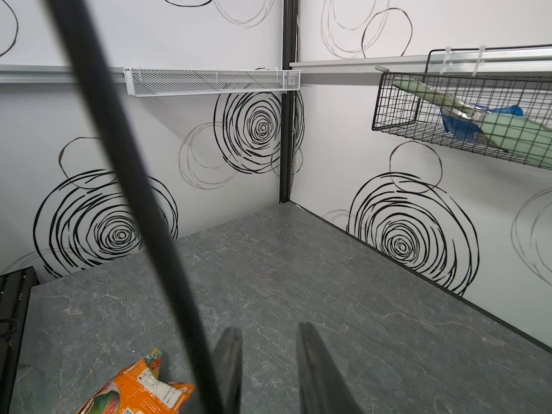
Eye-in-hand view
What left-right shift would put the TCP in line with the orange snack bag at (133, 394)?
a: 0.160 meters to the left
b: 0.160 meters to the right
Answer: a
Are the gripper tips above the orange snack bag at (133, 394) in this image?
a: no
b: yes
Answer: b
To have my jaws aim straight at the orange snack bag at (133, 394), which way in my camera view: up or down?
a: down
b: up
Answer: a
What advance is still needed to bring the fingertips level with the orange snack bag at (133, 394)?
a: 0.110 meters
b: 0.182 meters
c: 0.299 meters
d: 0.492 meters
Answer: a
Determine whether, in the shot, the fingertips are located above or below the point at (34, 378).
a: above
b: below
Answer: a
